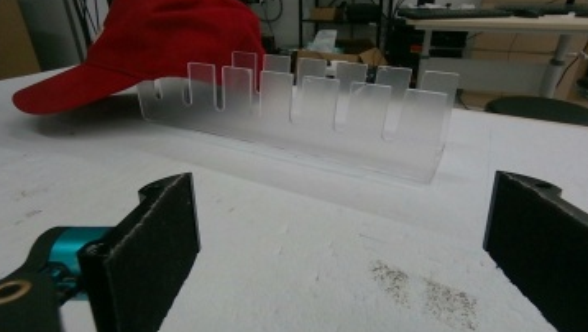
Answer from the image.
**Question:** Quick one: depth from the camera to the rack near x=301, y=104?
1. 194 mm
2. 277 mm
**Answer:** 2. 277 mm

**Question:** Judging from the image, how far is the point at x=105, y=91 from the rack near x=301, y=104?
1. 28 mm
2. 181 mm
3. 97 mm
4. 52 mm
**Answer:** 2. 181 mm

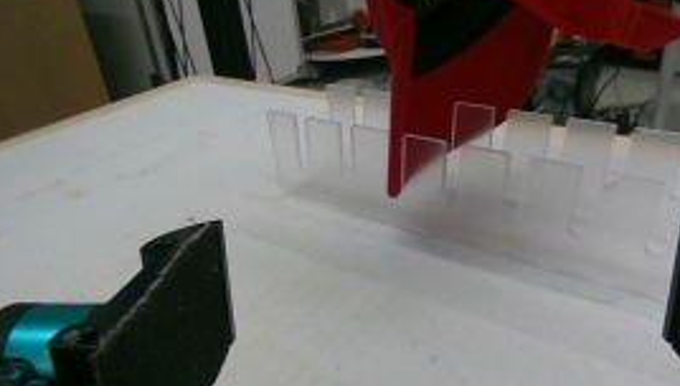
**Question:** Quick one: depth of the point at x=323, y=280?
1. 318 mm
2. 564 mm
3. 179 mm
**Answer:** 1. 318 mm

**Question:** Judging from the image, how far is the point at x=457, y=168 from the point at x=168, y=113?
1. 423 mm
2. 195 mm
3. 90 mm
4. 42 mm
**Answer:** 1. 423 mm

